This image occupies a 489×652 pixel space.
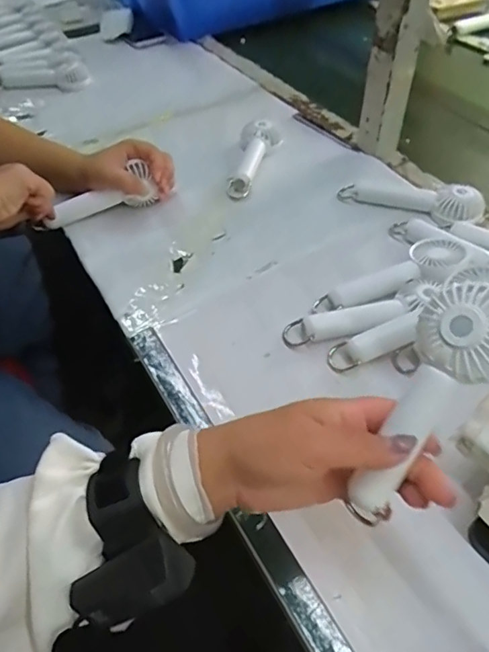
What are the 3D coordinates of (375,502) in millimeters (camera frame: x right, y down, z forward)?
(79, 106, 306)

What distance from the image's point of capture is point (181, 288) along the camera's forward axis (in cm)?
54.1

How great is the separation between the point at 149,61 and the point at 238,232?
0.58 m

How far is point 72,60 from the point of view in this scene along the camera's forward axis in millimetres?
905

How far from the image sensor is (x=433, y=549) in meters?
0.35

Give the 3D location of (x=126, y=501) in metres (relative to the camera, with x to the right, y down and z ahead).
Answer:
(-0.070, 0.104, 0.303)

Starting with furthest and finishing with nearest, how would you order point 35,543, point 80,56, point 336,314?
point 80,56 > point 336,314 > point 35,543

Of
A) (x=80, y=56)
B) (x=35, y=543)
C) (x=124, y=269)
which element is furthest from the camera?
(x=80, y=56)

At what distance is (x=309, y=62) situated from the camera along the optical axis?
1140 millimetres

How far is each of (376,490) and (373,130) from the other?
1.748 feet

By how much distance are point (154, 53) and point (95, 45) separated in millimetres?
131

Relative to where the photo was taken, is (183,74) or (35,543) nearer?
(35,543)

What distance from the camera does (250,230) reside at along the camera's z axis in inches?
23.72

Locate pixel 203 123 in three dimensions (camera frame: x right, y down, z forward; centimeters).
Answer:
(-6.1, -30.6, 76.8)

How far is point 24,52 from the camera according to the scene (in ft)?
3.27

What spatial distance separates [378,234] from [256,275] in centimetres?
15.9

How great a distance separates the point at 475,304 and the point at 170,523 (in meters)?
0.22

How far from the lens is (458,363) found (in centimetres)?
27.9

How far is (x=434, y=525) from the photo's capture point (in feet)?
1.18

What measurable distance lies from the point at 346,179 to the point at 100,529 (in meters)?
0.53

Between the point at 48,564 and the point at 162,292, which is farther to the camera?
the point at 162,292

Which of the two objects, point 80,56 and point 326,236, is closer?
point 326,236

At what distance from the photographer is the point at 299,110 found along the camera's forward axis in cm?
80.1
